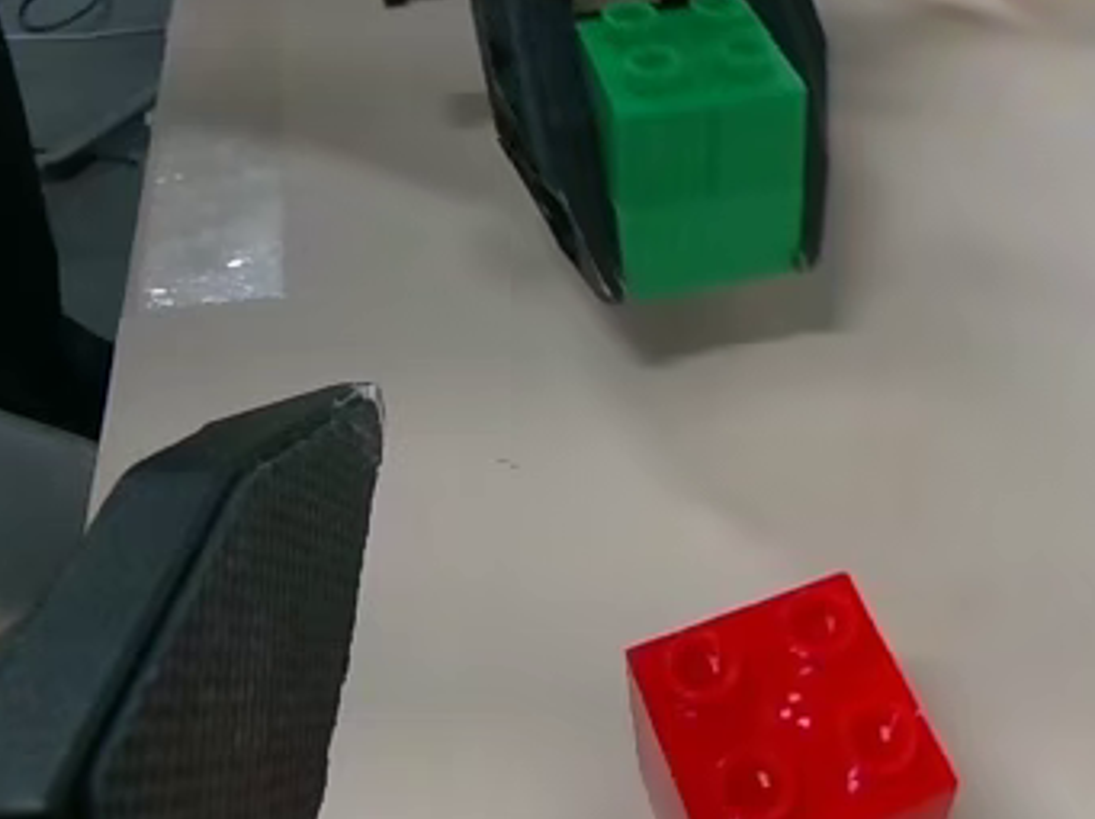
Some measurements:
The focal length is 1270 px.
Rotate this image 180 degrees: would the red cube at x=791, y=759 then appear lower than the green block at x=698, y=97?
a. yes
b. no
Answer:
b
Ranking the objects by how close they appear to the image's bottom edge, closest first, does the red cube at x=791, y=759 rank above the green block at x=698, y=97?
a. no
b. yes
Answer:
b
